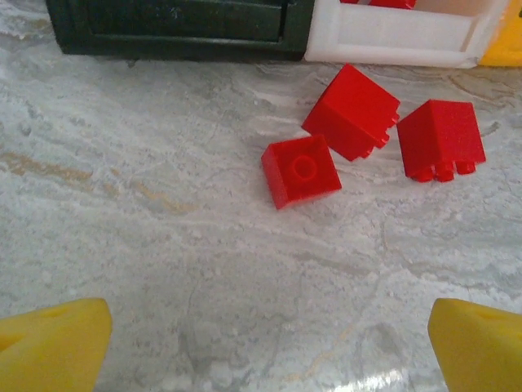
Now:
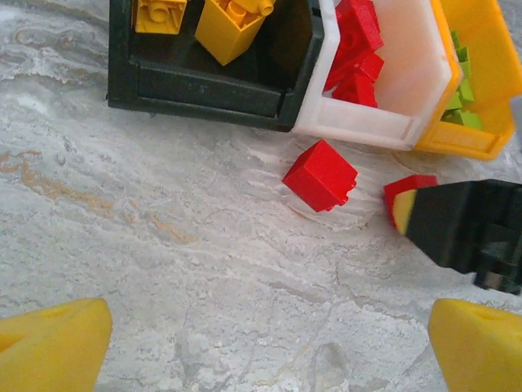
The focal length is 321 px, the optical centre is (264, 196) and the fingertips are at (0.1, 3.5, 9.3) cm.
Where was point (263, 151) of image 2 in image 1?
[275, 93]
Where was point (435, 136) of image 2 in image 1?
[510, 42]
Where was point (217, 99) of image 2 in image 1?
[197, 25]
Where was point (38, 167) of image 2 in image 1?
[0, 140]
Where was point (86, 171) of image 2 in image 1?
[56, 139]
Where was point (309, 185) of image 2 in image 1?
[336, 127]
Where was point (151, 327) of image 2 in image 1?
[148, 317]
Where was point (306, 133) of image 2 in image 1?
[325, 59]
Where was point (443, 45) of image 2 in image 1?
out of view
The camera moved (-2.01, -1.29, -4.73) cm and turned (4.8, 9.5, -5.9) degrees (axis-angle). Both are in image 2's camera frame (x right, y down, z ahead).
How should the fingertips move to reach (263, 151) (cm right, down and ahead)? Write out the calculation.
Same point in image 1: (275, 93)
Lens distortion: small
Without the rotation = (275, 93) rotated by (-4.8, -9.5, 5.9) degrees = (231, 120)
Shift in x = 231 − 263 = -32 px
Pixels from centre = 231 − 264 = -33 px
Depth = (focal length × move right − pixels from centre × move ahead) / shift = (321 × (-2.01) − (-33) × (-4.73)) / (-32) = (-645.21 − 156.09) / (-32) = -801.3 / (-32) = 25.0 cm
Right of the camera = (x − centre x) × depth / focal length = (263 − 264) × 25.0 / 321 = -0.1 cm
Down from the camera = (y − centre y) × depth / focal length = (151 − 196) × 25.0 / 321 = -3.5 cm
Offset = (right, down, depth) − fingertips = (-0.1, -3.5, 25.0) − (0.1, 3.5, 9.3) = (-0.2, -7.0, 15.7) cm
Between the fingers? no
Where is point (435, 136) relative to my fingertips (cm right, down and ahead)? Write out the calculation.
Same point in image 1: (510, 42)
Lens distortion: small
Without the rotation = (510, 42) rotated by (-4.8, -9.5, 5.9) degrees = (440, 107)
Shift in y = 107 − 136 = -29 px
Pixels from centre = 107 − 196 = -89 px
Depth = (focal length × move down − pixels from centre × move ahead) / shift = (321 × (-1.29) − (-89) × (-4.73)) / (-29) = (-414.09 − 420.97) / (-29) = -835.06 / (-29) = 28.8 cm
Right of the camera = (x − centre x) × depth / focal length = (435 − 264) × 28.8 / 321 = 15.3 cm
Down from the camera = (y − centre y) × depth / focal length = (136 − 196) × 28.8 / 321 = -5.4 cm
Offset = (right, down, depth) − fingertips = (15.3, -5.4, 28.8) − (0.1, 3.5, 9.3) = (15.2, -8.9, 19.5) cm
Between the fingers? no
